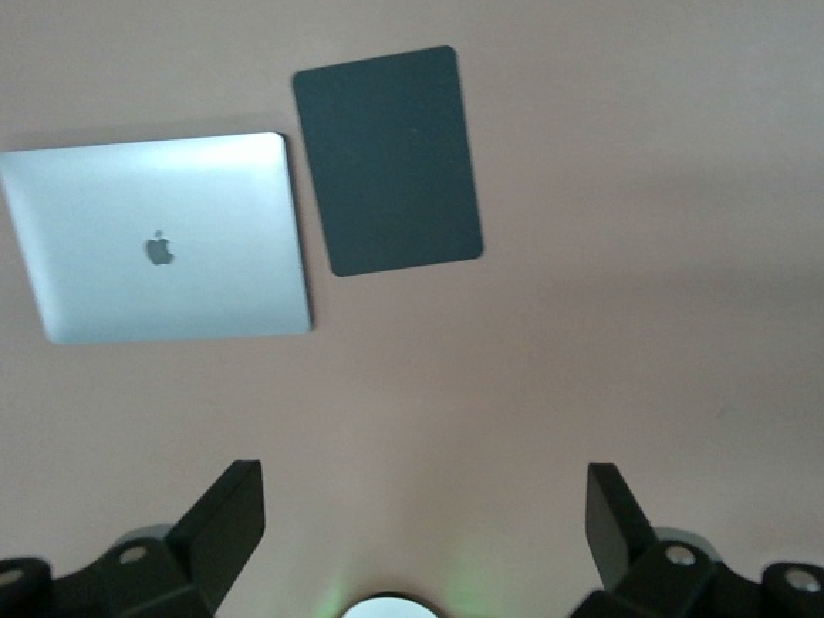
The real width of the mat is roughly 16.1 centimeters.
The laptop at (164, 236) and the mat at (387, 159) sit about 25.1 centimeters from each other.
